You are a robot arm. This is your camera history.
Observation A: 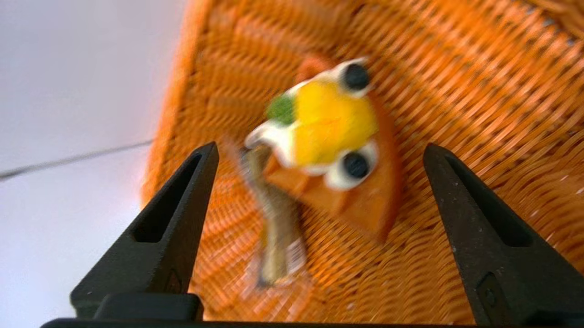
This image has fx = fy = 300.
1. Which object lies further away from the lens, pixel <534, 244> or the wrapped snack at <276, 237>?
the wrapped snack at <276, 237>
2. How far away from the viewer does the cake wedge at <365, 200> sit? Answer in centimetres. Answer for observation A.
15.5 cm
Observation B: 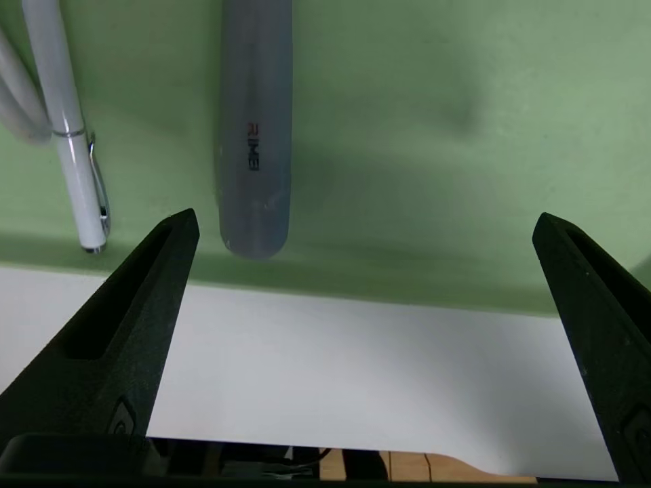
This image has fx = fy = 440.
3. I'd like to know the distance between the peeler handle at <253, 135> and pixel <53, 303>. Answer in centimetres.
13.4 cm
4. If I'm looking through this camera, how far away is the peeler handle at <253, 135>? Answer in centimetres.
12.7 cm
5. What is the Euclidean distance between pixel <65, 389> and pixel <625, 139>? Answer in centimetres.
17.4 cm
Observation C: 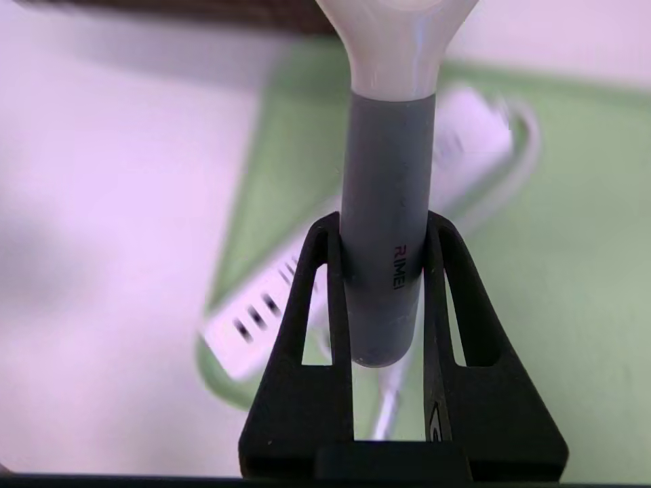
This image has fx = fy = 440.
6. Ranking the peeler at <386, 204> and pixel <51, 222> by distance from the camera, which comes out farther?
pixel <51, 222>
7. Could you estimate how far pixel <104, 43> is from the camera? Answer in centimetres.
39.5 cm
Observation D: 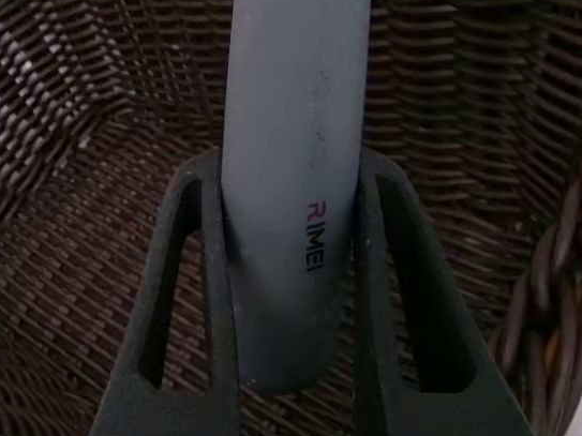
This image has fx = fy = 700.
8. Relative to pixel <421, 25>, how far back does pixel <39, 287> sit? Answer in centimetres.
7.6 cm
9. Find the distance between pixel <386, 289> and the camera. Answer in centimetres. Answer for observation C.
12.8 cm
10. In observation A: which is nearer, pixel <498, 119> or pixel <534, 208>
pixel <534, 208>
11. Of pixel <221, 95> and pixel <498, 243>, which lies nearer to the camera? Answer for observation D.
pixel <498, 243>
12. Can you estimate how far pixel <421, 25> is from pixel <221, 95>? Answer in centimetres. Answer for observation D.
11.1 cm
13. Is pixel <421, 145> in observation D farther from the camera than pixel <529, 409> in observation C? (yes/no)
yes
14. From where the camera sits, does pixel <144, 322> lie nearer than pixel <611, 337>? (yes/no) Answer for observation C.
no
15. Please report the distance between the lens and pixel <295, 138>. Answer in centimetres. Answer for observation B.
14.7 cm
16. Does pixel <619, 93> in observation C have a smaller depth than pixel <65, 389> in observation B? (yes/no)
no
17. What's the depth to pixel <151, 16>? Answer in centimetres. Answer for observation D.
29.8 cm
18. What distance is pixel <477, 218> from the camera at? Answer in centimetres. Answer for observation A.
8.3 cm
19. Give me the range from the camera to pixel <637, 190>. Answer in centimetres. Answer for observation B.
16.1 cm
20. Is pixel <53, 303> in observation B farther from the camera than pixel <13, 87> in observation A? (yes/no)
yes
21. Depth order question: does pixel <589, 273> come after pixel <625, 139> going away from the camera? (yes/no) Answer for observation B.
no
